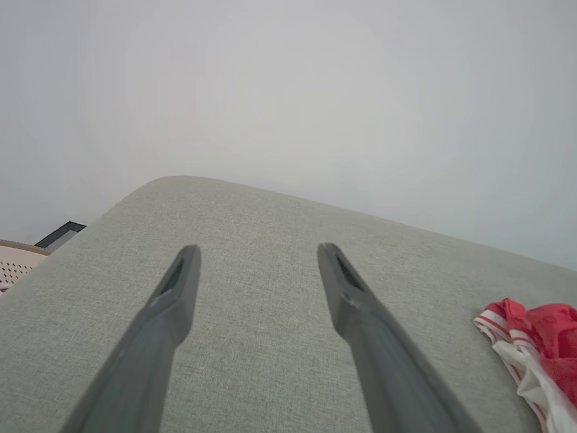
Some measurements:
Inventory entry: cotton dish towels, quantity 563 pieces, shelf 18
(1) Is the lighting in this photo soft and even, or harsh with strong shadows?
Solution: The lighting is soft and fairly even.
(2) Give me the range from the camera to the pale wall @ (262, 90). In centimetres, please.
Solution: 59.6 centimeters
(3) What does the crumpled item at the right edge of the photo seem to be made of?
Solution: It seems to be made of fabric.
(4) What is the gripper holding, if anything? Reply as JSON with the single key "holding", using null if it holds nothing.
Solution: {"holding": null}
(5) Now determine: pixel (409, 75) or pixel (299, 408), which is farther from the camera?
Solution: pixel (409, 75)
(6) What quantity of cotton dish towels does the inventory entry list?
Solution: The entry lists 563 pieces.
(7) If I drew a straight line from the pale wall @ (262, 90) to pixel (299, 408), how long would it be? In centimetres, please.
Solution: 55.2 centimeters
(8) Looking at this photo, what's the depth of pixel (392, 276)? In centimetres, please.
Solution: 35.5 centimeters
